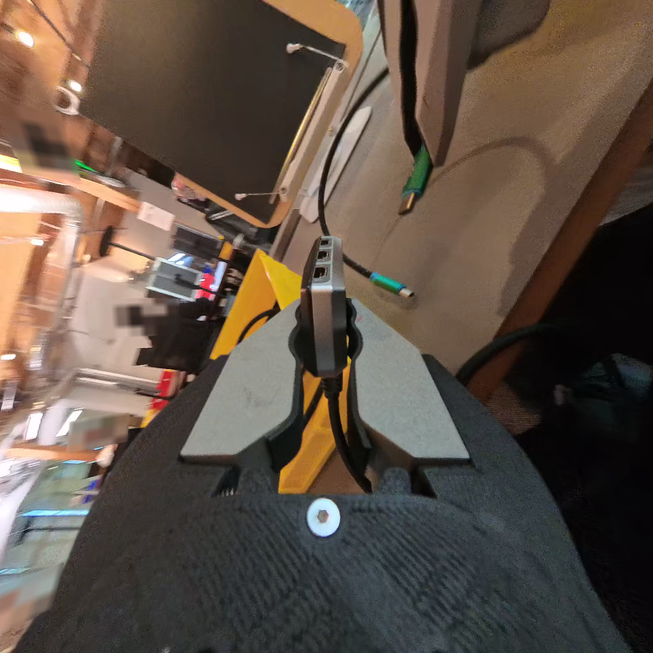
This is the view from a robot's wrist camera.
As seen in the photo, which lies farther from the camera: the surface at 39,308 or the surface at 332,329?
surface at 39,308

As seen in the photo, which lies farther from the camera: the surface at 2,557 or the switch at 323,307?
surface at 2,557

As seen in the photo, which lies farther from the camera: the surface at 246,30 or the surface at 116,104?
surface at 116,104

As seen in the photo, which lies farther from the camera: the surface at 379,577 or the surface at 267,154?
surface at 267,154

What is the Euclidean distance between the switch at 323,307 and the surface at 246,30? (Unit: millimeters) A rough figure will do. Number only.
578

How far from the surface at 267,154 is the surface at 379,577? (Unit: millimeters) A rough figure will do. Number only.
546

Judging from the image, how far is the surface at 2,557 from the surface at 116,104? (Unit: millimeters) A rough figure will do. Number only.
7412

